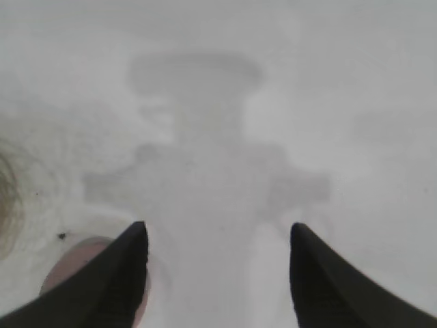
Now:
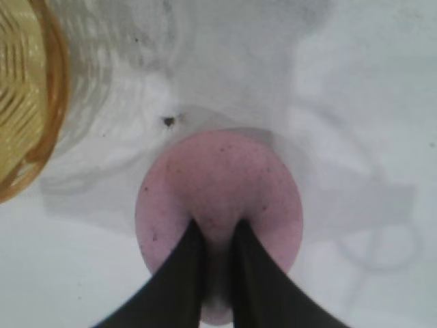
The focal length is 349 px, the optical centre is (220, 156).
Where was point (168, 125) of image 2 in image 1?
[62, 238]
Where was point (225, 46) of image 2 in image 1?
[89, 190]
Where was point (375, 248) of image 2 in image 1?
[206, 296]
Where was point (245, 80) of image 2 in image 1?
[104, 206]
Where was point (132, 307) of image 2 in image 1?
on the gripper
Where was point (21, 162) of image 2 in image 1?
out of view
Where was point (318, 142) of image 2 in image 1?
[154, 235]
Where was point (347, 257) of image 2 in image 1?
[190, 306]
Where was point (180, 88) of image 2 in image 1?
[66, 216]
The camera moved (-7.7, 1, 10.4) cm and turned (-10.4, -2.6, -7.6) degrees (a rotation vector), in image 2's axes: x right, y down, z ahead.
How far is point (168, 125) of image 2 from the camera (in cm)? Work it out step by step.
In image 1: (62, 238)
Lens distortion: small
Corrected for the turn = (62, 238) rotated by (10.4, 2.6, 7.6) degrees = (79, 153)
Shift in x = 79 - 168 = -89 px
Pixels from centre = 79 - 220 = -141 px
Depth = (focal length * move right - pixels from centre * move ahead) / shift = (349 * (-7.7) - (-141) * 10.4) / (-89) = (-2687.3 - (-1466.4)) / (-89) = -1220.9 / (-89) = 13.7 cm
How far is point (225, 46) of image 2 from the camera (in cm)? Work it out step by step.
In image 1: (89, 190)
Lens distortion: small
Corrected for the turn = (89, 190) rotated by (10.4, 2.6, 7.6) degrees = (107, 110)
Shift in x = 107 - 225 = -118 px
Pixels from centre = 107 - 220 = -113 px
Depth = (focal length * move right - pixels from centre * move ahead) / shift = (349 * (-7.7) - (-113) * 10.4) / (-118) = (-2687.3 - (-1175.2)) / (-118) = -1512.1 / (-118) = 12.8 cm
